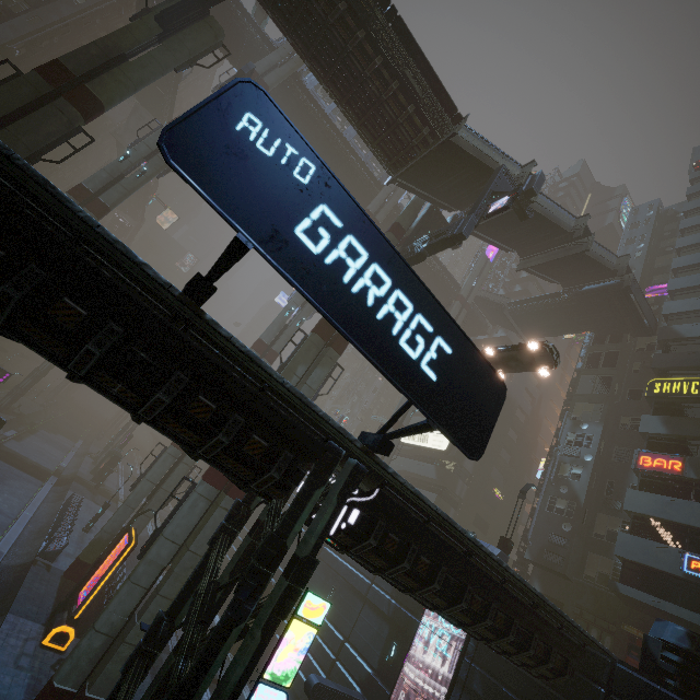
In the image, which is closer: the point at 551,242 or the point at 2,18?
the point at 551,242

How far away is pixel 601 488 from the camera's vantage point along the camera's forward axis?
2761 cm

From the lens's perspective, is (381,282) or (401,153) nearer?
(381,282)

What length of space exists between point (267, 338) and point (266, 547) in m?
22.6

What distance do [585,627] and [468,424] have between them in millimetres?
26652

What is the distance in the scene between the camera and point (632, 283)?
2884 cm

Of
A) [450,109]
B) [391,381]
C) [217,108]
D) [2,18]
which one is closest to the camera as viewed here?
[217,108]

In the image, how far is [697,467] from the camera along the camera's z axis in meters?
22.0

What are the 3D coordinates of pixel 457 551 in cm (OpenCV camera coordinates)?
(299, 560, 972)

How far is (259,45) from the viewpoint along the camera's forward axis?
33000 mm

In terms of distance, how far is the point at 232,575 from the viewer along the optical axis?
9.48 m

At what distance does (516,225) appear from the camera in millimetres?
25109

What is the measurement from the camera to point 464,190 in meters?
23.1

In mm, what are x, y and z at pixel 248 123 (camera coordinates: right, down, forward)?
(-1484, -3328, 5133)

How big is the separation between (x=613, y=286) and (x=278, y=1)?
102 feet

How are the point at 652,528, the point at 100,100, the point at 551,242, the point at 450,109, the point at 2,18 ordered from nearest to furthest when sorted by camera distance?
the point at 100,100 → the point at 450,109 → the point at 652,528 → the point at 551,242 → the point at 2,18

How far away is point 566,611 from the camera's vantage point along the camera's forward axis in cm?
2408

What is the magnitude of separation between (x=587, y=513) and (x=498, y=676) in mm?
17384

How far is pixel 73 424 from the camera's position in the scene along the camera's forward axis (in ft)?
249

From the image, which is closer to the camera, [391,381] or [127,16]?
[391,381]

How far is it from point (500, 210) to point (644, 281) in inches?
1221

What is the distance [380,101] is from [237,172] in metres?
16.4

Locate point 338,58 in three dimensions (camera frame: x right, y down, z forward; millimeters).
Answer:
(-557, -14145, 16984)
